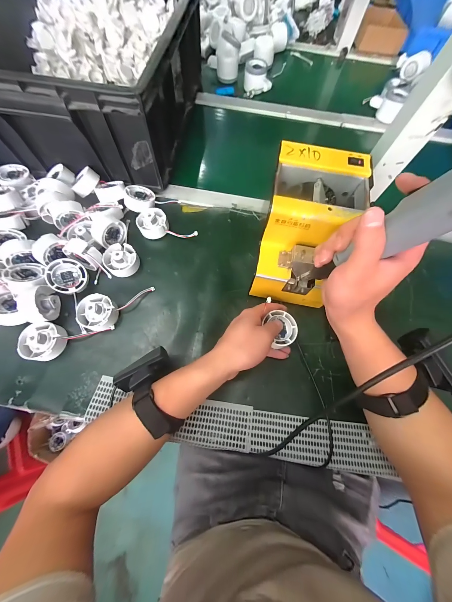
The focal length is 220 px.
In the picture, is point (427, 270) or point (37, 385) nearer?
point (37, 385)

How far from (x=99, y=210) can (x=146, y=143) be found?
0.14 m

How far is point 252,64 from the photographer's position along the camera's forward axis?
572mm

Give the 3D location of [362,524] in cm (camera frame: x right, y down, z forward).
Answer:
(24.2, 39.8, 38.7)

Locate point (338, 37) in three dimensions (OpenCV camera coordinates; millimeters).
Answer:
(356, -832, 688)

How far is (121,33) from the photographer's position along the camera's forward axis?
0.46 m

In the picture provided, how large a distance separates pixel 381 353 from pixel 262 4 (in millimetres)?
1045

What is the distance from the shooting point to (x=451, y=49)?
222 mm

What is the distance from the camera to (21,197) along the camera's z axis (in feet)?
1.30

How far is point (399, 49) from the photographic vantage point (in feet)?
2.24

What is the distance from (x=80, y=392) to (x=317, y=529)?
447 mm

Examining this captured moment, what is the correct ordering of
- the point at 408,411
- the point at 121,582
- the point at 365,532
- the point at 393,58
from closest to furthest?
the point at 408,411, the point at 365,532, the point at 393,58, the point at 121,582

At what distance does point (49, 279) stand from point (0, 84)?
0.28 m

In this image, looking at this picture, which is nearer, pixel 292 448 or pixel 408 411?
pixel 408 411

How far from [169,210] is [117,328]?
0.25 meters

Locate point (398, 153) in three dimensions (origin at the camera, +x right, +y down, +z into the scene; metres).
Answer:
(0.239, -0.204, 0.301)

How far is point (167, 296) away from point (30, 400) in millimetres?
237

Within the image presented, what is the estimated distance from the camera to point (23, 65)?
17.32 inches

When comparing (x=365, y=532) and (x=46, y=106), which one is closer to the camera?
(x=46, y=106)

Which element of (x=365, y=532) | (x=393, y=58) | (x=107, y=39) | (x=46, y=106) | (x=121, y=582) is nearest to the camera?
(x=46, y=106)

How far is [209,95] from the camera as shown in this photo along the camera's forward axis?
1.920 feet

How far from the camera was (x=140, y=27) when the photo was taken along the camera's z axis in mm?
457

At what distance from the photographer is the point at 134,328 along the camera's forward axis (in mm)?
355
